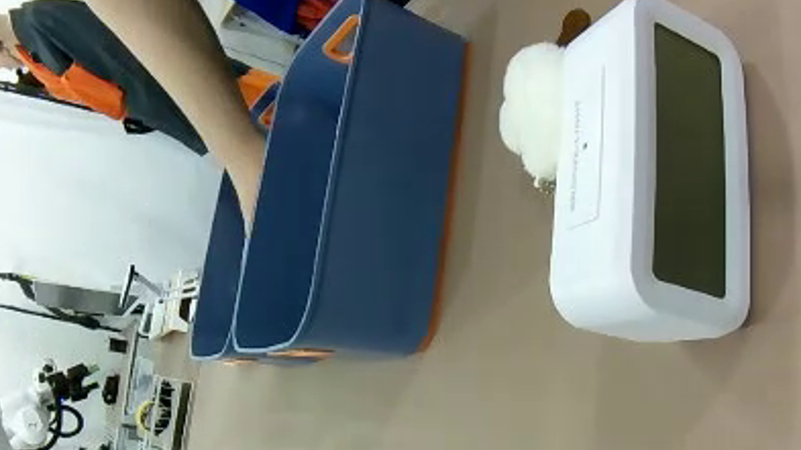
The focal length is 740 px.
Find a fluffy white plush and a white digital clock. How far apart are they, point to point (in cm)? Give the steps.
Fluffy white plush: at (530, 108), depth ≈ 38.6 cm
White digital clock: at (653, 194), depth ≈ 25.3 cm
Gap across the image ≈ 6.5 cm
Depth gap = 38.6 − 25.3 = 13.3 cm
Straight-line distance = √(gap across the image² + depth gap²) = √(6.5² + 13.3²) = 14.8 cm
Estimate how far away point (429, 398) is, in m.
0.51
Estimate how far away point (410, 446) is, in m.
0.51
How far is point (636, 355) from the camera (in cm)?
33.2
